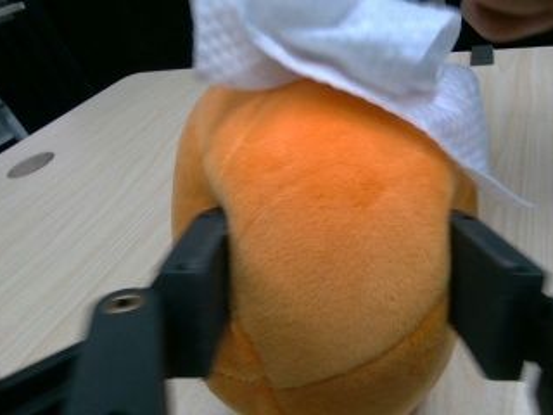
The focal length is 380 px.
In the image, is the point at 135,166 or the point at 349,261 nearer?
the point at 349,261

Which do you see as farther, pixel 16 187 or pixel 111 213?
pixel 16 187

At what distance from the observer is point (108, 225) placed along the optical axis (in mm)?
294

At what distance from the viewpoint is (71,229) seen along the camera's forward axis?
0.991 ft

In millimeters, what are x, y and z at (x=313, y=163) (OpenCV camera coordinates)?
(8, -9, 78)

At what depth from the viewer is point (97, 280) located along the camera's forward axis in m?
0.248

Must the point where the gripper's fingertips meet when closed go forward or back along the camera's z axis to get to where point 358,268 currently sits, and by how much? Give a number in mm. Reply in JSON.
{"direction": "back", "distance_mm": 38}

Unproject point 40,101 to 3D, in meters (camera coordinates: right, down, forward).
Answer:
(-1.079, -0.488, 1.777)

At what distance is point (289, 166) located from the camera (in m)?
0.079

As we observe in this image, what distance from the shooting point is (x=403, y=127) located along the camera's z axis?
0.086 m

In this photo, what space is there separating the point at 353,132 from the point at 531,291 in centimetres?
4.6

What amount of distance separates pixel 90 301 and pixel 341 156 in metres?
0.212

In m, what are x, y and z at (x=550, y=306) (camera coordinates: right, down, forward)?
(0.048, 0.017, 0.062)

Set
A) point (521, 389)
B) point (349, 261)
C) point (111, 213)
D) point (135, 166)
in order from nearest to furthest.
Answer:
point (349, 261) → point (521, 389) → point (111, 213) → point (135, 166)

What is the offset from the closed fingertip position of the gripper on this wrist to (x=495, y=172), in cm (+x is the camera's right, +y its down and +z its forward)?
(12.6, -3.1, 12.2)

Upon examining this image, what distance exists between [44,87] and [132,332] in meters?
2.071

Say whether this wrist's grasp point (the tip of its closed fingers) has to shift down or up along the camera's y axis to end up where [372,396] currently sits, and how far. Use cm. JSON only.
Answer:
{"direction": "down", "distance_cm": 3.2}

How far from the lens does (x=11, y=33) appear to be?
5.186 feet

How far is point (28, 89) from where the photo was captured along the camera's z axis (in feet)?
5.705

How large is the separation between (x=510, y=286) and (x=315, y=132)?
0.158 feet

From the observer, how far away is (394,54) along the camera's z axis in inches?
3.63

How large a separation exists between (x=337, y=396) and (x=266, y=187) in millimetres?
46

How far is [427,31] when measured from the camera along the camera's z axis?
0.299ft

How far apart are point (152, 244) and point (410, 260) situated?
0.217 metres

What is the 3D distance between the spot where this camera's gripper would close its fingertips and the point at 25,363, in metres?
0.197

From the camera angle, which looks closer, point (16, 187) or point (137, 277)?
point (137, 277)

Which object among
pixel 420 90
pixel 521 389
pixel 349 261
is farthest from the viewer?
pixel 521 389
